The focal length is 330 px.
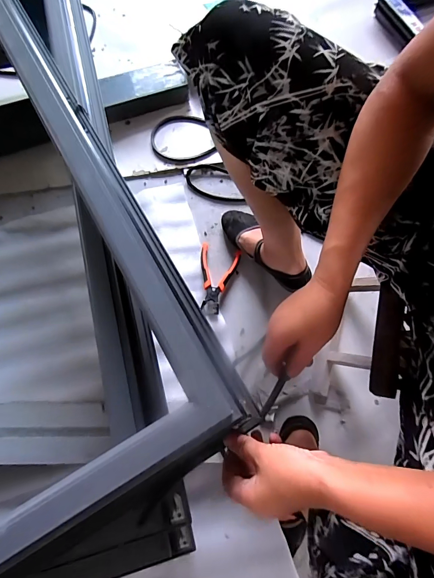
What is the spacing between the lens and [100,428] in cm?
60.3

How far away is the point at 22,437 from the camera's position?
59.6cm

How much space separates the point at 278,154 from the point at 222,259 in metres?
0.398

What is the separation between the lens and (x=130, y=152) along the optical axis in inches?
33.75

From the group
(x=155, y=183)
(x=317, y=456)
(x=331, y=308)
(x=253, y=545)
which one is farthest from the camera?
(x=155, y=183)

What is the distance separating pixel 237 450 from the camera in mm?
370

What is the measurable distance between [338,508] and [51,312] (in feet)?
2.132

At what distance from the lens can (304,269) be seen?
2.204 ft

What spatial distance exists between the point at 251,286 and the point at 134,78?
65.4 centimetres

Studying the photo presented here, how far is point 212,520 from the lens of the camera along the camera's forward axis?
0.593 meters

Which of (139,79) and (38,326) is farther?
(139,79)

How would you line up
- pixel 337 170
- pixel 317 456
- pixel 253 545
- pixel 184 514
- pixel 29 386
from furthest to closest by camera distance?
1. pixel 29 386
2. pixel 253 545
3. pixel 184 514
4. pixel 337 170
5. pixel 317 456

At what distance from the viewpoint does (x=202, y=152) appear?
2.824 ft

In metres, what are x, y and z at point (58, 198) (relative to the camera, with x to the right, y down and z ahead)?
(-0.399, -0.229, 0.816)

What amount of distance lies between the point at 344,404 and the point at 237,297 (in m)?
0.310

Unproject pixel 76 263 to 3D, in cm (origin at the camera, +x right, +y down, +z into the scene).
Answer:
(-32.0, -6.0, 74.8)

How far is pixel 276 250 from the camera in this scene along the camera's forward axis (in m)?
0.644

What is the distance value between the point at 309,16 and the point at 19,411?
1537 millimetres

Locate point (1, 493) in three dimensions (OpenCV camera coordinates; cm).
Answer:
(-39.0, 36.8, 60.9)

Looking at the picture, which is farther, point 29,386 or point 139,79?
point 139,79

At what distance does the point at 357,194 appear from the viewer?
0.332 m

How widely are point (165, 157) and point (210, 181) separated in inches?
5.45

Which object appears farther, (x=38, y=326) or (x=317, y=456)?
(x=38, y=326)
